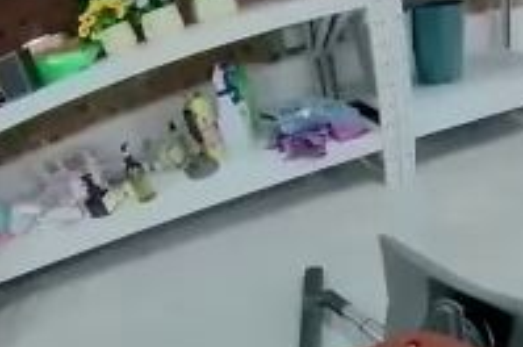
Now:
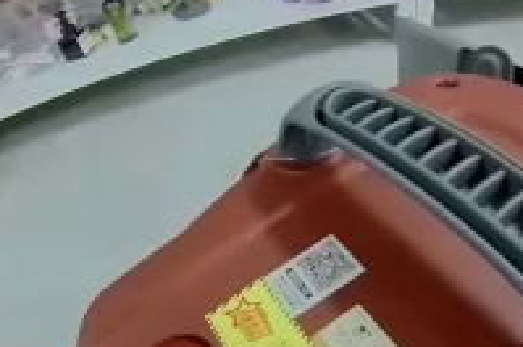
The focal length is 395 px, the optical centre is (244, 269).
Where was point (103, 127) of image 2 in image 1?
[126, 276]
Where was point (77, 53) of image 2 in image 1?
[102, 211]
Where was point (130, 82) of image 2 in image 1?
[148, 235]
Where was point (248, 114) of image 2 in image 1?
[256, 262]
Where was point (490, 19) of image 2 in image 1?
[468, 145]
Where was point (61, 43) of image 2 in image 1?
[87, 201]
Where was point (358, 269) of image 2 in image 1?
out of view
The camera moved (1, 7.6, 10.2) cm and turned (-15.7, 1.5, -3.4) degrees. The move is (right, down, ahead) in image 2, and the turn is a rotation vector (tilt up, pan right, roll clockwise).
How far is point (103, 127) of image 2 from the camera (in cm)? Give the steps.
Match in image 1: (126, 276)
Lens distortion: too large to triangulate
Depth by eye ≈ 103.3 cm
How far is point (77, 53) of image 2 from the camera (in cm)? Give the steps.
Match in image 1: (102, 211)
Lens distortion: too large to triangulate
Depth by eye ≈ 93.1 cm
